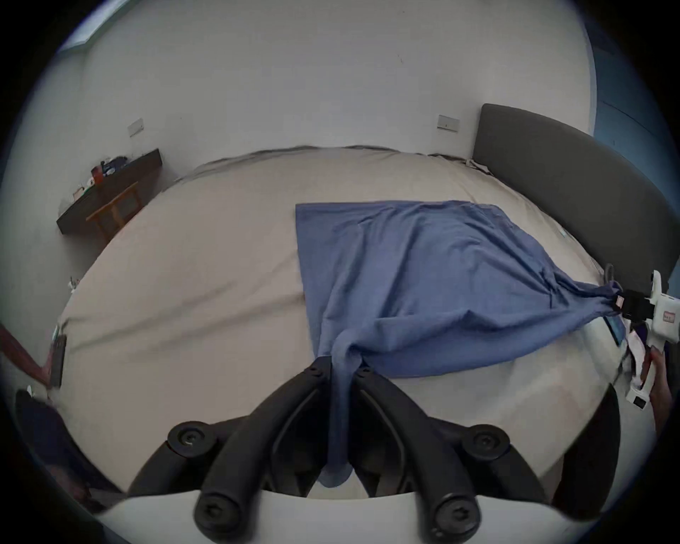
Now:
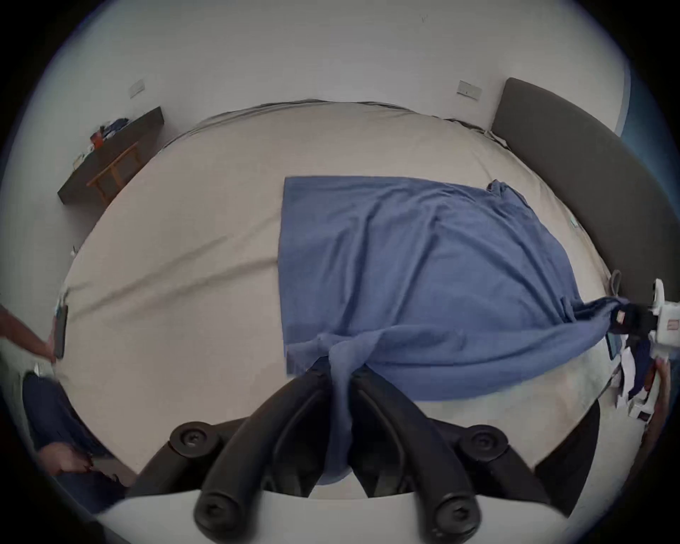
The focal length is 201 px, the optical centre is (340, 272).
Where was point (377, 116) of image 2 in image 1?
[366, 158]
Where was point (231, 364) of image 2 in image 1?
[257, 397]
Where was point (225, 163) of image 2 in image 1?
[230, 207]
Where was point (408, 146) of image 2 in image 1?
[399, 184]
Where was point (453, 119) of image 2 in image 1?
[436, 154]
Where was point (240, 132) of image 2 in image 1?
[240, 178]
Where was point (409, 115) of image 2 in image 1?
[395, 154]
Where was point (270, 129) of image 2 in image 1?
[269, 175]
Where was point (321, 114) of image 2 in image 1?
[315, 159]
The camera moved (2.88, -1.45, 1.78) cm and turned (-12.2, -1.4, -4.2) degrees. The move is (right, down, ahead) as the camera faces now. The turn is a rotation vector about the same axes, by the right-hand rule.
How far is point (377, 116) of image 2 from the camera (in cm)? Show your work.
Same point in image 1: (366, 158)
Lens distortion: too large to triangulate
Estimated depth ≈ 72.6 cm
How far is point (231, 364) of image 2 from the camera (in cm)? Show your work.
Same point in image 1: (257, 397)
Lens distortion: too large to triangulate
Estimated depth ≈ 18.9 cm
